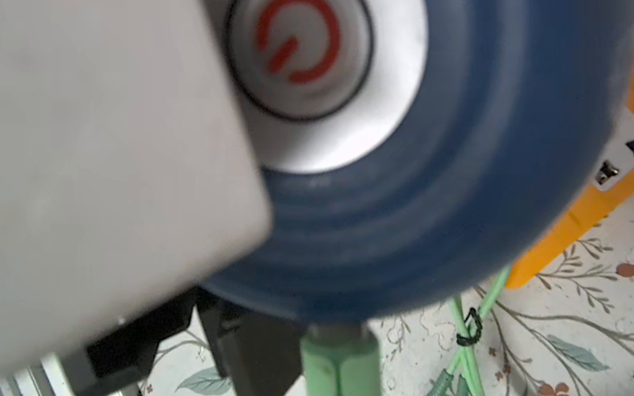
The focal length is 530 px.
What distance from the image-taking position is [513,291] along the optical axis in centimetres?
27.2

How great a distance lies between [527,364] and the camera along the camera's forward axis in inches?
10.50

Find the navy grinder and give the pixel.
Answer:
[518,13]

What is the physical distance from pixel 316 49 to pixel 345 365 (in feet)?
0.134

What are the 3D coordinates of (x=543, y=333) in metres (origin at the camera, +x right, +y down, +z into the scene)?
(0.113, 0.061, 0.266)

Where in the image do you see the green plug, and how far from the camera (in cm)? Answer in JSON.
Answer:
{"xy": [338, 383], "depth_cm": 7.6}

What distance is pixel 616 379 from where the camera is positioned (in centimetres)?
25.3

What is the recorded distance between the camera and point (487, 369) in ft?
0.893

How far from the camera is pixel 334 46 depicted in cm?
5.7

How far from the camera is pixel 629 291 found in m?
0.255

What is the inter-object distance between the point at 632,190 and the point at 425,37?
22.2 cm

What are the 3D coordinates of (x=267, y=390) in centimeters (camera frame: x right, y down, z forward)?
(-1.0, 3.7, 11.9)

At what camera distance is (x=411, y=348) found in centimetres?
28.5

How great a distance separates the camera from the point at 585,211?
0.238 m

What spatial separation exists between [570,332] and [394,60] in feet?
0.812
